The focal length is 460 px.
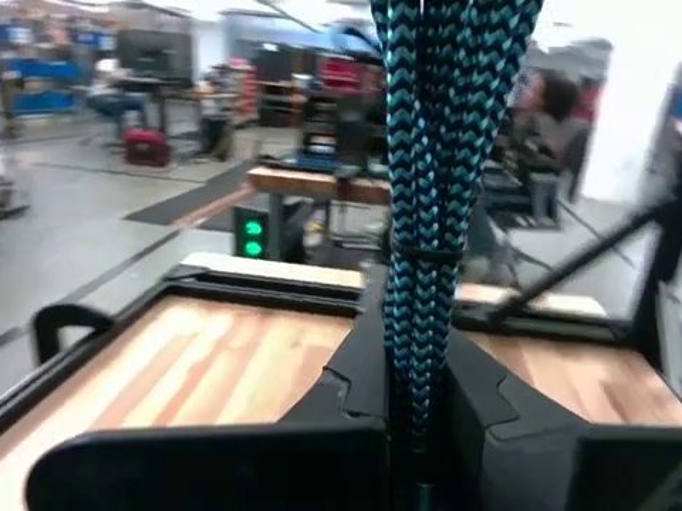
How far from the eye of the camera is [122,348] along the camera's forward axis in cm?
60.4

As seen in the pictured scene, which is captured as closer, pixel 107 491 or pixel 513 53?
pixel 107 491

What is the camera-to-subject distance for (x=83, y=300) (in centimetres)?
242.7

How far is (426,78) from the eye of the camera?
70mm

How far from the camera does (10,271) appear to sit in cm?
270.7

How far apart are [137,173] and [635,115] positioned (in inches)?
204.36

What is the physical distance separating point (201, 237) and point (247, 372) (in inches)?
116.12

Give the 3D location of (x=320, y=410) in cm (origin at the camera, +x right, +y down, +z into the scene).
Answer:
(-0.3, 2.1, 6.3)

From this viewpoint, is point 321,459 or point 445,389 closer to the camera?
point 321,459

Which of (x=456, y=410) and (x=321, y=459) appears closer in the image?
(x=321, y=459)

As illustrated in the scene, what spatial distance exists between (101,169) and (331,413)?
18.627 feet

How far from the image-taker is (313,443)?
1.41 inches

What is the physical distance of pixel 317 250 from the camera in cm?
257.8

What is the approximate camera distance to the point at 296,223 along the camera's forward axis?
2318mm

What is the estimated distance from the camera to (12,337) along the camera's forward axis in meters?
2.10

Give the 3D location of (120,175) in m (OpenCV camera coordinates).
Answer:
(-2.283, -0.832, 4.929)

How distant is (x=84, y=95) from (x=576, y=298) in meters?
6.10

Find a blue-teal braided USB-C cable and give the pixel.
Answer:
[438, 156]
